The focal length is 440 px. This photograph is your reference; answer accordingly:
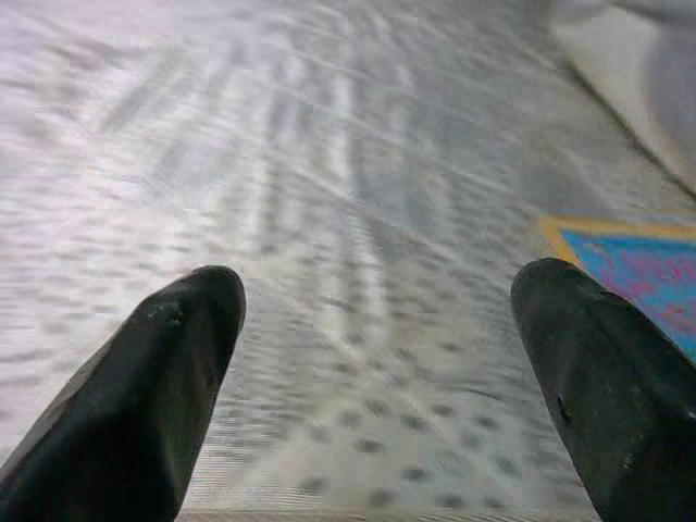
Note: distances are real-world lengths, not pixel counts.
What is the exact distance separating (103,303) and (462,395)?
0.635 feet

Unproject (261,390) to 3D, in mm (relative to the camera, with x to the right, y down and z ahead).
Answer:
(-42, 61, 207)

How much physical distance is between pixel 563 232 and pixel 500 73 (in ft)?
0.99

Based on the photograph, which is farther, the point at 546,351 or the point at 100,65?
the point at 100,65

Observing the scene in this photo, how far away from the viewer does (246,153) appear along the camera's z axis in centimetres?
36.1

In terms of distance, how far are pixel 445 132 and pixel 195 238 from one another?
24.7 cm

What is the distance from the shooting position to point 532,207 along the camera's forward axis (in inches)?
12.98

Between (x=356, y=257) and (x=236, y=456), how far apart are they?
13.4cm

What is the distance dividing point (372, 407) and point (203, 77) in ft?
1.35

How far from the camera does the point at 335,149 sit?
1.226ft

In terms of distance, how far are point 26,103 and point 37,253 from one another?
0.769ft

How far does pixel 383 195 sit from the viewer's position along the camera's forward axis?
327mm

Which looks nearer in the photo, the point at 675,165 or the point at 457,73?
the point at 675,165

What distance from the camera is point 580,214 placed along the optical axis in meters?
0.33

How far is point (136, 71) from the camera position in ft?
1.57

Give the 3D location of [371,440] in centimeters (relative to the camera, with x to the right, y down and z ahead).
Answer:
(0.9, 7.9, 19.3)

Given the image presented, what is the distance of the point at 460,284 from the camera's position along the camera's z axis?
0.869 ft

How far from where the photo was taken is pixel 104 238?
0.912 feet

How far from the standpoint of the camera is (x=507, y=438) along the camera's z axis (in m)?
0.20

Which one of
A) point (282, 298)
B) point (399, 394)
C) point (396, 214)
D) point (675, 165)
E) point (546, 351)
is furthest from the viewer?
point (675, 165)

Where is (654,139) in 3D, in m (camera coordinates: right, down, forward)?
(0.279, -0.110, 0.407)

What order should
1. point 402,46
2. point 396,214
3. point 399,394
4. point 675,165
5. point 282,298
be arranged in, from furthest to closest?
point 402,46 > point 675,165 > point 396,214 > point 282,298 > point 399,394
